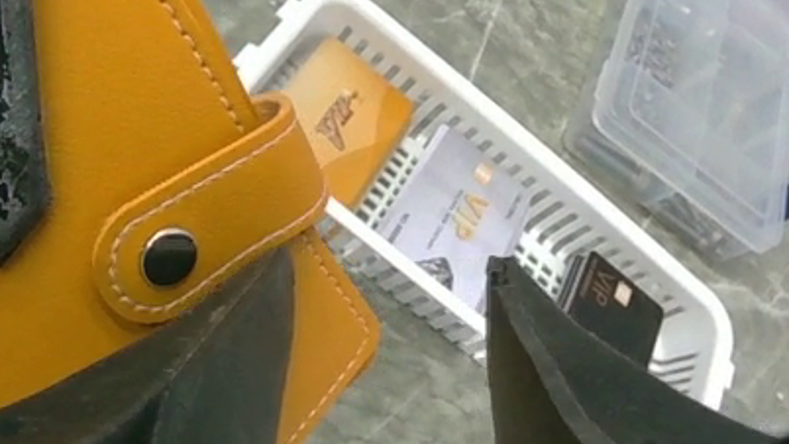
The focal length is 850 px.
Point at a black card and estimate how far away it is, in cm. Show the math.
Location: (609, 305)
Opposite edges: (568, 272), (654, 343)
Apparent size = √((654 - 568)² + (343 - 272)²) = 112 px
Real size ≈ 5.9 cm
Depth = focal length × real size / apparent size = 850 × 5.9 / 112 = 44.8 cm
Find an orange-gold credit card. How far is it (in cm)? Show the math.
Location: (354, 111)
Opposite edges: (289, 82), (386, 158)
Apparent size = √((386 - 289)² + (158 - 82)²) = 123 px
Real size ≈ 5.7 cm
Depth = focal length × real size / apparent size = 850 × 5.7 / 123 = 39.4 cm
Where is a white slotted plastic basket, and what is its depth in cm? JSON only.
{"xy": [574, 222], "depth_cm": 43.3}
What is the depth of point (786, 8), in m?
0.63
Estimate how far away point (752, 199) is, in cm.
49.2
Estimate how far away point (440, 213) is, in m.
0.40
